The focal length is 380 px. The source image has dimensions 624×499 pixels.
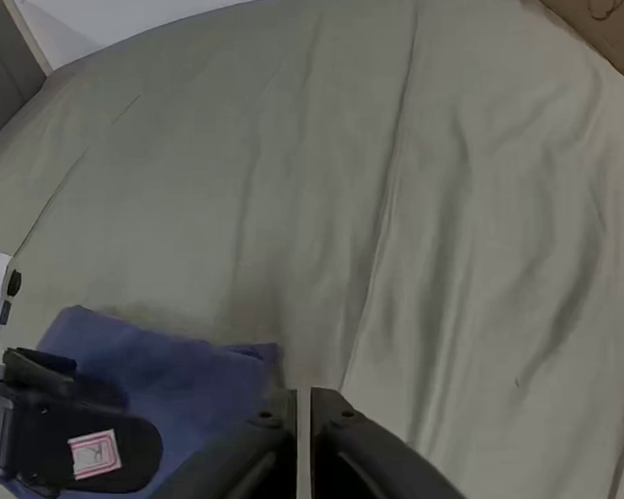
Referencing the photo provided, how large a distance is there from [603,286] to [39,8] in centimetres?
151.6

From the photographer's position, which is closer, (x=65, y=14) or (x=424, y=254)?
(x=424, y=254)

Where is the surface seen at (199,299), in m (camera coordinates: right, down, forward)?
(-0.100, 0.045, 0.323)

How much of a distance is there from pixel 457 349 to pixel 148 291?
279 mm

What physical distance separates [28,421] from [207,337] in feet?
0.58

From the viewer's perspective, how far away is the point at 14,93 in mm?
855

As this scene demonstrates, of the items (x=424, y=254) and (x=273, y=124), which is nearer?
(x=424, y=254)

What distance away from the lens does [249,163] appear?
1.389 feet

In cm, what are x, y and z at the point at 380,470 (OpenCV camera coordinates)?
(1.4, 4.4, 6.6)

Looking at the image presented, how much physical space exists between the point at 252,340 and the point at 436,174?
9.35 inches

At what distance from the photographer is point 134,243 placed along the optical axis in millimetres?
383

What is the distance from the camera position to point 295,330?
290 millimetres

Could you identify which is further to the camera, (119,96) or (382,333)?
(119,96)

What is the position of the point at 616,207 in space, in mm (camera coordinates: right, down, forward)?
(308, -40, 297)

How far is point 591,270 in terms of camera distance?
26.7 centimetres

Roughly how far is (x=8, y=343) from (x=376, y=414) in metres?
0.40

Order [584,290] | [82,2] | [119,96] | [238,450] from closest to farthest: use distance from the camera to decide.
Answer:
[238,450] < [584,290] < [119,96] < [82,2]

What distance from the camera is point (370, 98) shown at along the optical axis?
0.46m

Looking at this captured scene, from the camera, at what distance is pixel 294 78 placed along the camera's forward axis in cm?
53.1

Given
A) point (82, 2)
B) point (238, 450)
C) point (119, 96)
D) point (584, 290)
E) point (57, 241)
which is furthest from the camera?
point (82, 2)

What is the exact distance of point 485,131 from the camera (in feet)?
1.27

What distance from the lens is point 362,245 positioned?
1.071 feet

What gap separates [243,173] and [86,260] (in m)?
0.21
